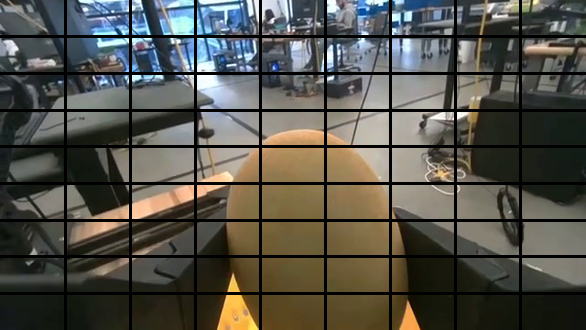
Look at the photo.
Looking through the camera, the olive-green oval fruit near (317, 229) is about 0.08 metres away.
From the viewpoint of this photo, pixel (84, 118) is 0.82 metres away.
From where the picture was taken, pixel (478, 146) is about 2.04 metres away.
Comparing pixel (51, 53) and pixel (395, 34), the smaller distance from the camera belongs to pixel (51, 53).
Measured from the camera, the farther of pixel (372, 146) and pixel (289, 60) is pixel (289, 60).
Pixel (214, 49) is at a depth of 5.60 metres.
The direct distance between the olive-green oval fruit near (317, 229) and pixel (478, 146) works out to 2.35 metres.
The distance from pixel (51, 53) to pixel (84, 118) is 3.03 metres.
